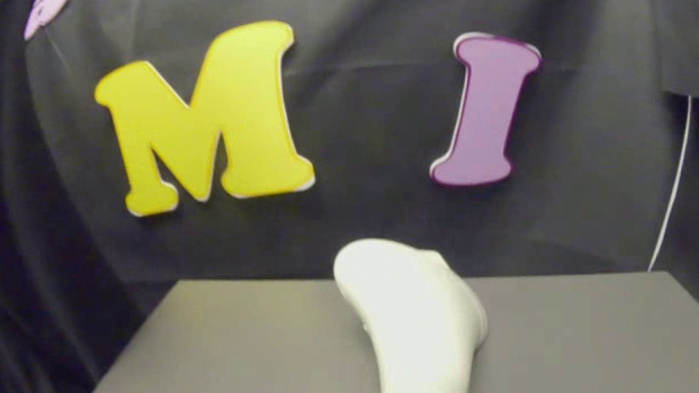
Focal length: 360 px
Q: whether the surface at (x=659, y=157) is farther from the viewer than the grey desk at (x=637, y=355)
(yes/no)
A: yes
Q: whether the surface at (x=313, y=302) is farther from the viewer than the surface at (x=354, y=119)
(yes/no)
A: no
Q: whether the surface at (x=179, y=295) is farther from the viewer than the surface at (x=220, y=126)
(yes/no)
A: no
Q: Distance of the surface at (x=557, y=38) from the lens in meters?
A: 0.489 metres
